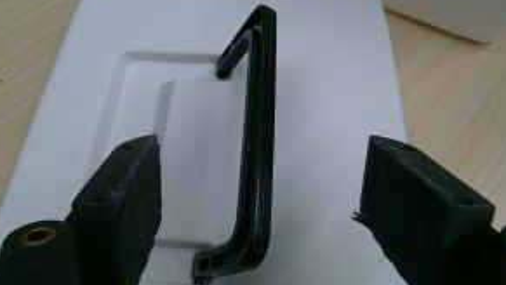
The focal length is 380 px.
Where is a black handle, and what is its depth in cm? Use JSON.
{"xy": [235, 256], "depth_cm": 12.2}
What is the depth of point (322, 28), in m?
0.202
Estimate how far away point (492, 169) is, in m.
0.191
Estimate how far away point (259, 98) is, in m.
0.129
